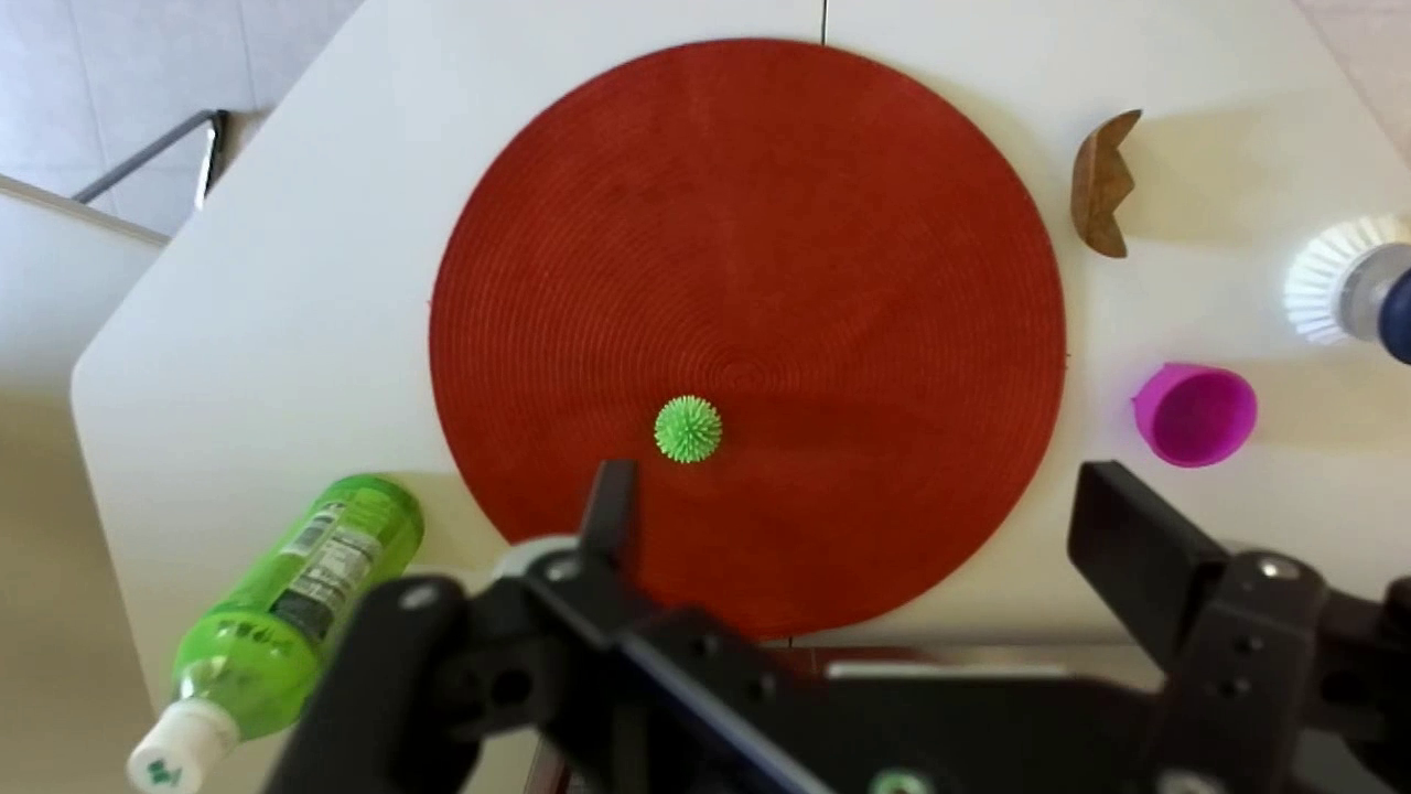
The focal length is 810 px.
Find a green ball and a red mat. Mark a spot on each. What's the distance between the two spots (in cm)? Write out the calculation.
Green ball: at (690, 428), depth ≈ 45.4 cm
Red mat: at (771, 220), depth ≈ 45.0 cm
Difference across the image ≈ 12.5 cm
Depth difference = 45.4 - 45.0 = 0.4 cm
Distance = √(difference across the image² + depth difference²) = √(12.5² + 0.4²) = 12.5 cm
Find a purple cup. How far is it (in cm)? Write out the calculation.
Pixel: (1196, 416)
Edge pixels: (1194, 364), (1194, 468)
Size in the image = 468 - 364 = 104 px
Physical size ≈ 5.9 cm
Distance = focal length · physical size / size in the image = 810 · 5.9 / 104 = 46.0 cm
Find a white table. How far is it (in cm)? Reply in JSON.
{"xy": [252, 365], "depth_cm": 49.1}
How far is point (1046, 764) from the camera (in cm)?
8.2
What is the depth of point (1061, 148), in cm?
43.6
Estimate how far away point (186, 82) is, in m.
1.134
